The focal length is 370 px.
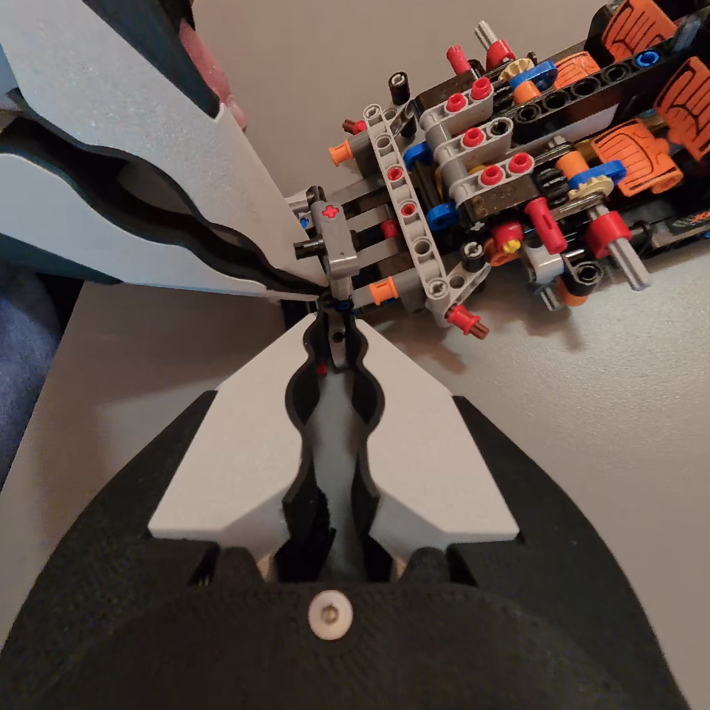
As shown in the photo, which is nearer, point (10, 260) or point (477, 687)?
point (477, 687)

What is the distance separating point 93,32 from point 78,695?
0.113 meters

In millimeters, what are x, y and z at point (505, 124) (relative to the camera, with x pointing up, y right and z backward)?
(72, 46, -119)

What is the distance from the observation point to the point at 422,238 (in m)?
0.125

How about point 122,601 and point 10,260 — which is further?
point 10,260

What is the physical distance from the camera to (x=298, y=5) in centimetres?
21.2

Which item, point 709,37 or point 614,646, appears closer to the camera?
point 614,646

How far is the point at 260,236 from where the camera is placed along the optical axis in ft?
0.375

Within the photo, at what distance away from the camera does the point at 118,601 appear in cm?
5.2

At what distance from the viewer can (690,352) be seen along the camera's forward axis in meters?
0.123

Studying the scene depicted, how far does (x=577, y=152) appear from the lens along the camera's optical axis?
0.117 m

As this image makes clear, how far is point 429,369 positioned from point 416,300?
1.10 inches

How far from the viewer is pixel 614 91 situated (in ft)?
0.376

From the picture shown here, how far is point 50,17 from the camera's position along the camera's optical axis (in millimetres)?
72

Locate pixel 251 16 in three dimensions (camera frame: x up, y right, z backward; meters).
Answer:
(0.204, -0.063, -0.223)

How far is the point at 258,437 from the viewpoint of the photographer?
80 millimetres

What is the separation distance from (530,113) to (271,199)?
0.278ft

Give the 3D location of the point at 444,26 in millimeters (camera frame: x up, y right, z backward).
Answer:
(155, 42, -179)

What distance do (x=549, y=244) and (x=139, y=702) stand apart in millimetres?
127

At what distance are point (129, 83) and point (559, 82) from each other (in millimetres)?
134

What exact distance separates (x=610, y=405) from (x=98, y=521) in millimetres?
142
